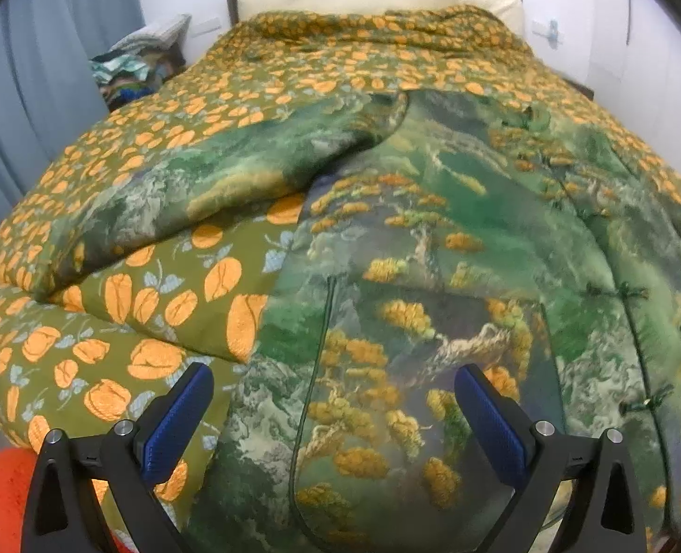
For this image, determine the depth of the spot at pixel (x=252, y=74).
Maybe 67.2 cm.
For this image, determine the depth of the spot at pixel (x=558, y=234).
Maybe 19.0 cm.
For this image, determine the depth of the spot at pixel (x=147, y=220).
Maybe 21.4 cm.
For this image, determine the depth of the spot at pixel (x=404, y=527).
Maybe 8.4 cm.
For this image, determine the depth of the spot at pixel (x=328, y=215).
Maybe 20.3 cm.
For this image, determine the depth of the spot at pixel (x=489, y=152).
Maybe 26.8 cm.
